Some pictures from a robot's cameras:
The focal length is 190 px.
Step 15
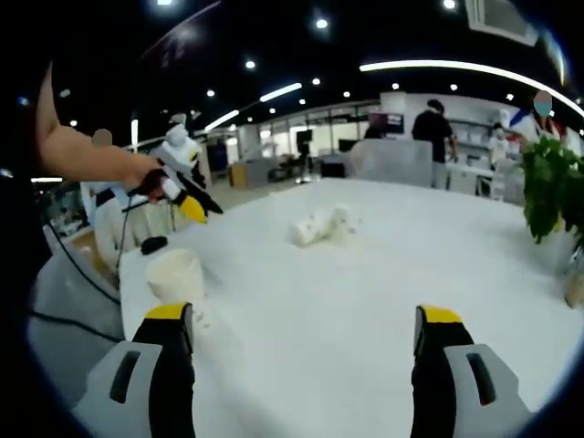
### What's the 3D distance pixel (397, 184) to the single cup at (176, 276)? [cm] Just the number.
105

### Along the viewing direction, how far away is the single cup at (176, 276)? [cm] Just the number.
16

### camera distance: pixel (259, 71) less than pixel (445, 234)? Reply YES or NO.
NO

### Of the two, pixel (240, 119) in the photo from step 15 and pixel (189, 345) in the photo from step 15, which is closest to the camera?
pixel (189, 345) in the photo from step 15

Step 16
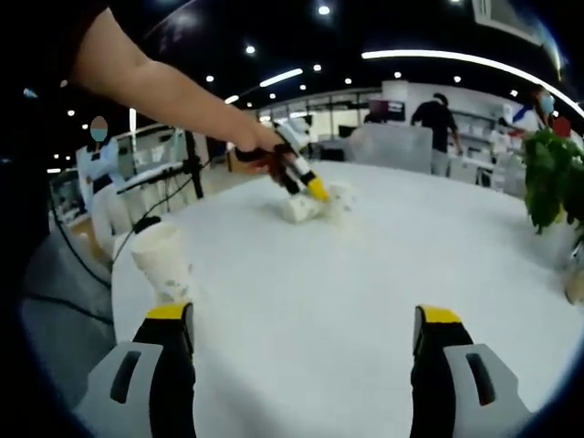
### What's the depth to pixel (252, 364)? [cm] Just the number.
14

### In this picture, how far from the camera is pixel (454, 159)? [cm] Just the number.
182

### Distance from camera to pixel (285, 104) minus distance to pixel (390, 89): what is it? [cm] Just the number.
171

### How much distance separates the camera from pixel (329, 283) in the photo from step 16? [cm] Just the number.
24

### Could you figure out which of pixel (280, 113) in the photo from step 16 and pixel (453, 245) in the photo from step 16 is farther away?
pixel (280, 113) in the photo from step 16

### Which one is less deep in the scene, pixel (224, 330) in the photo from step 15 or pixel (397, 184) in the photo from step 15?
pixel (224, 330) in the photo from step 15

